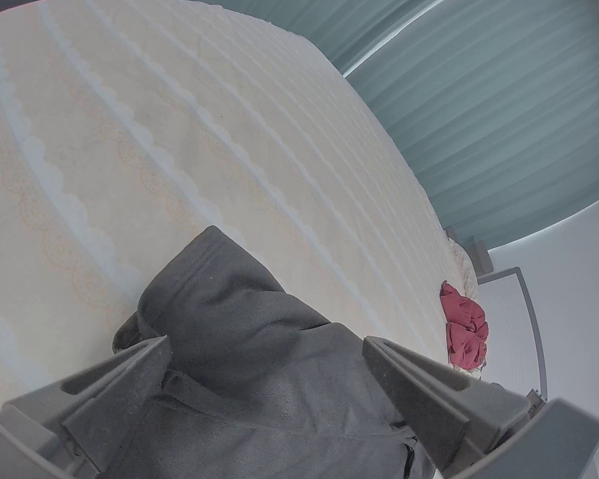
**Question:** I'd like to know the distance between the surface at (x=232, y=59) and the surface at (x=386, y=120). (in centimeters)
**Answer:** 132.8

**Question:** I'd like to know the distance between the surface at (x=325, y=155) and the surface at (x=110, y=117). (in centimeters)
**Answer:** 30.0

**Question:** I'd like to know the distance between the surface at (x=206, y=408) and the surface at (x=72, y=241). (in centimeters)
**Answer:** 12.4

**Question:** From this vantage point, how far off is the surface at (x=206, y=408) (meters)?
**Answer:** 0.093

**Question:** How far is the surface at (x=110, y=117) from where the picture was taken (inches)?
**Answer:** 4.2

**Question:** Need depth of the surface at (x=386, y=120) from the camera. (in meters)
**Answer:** 1.276

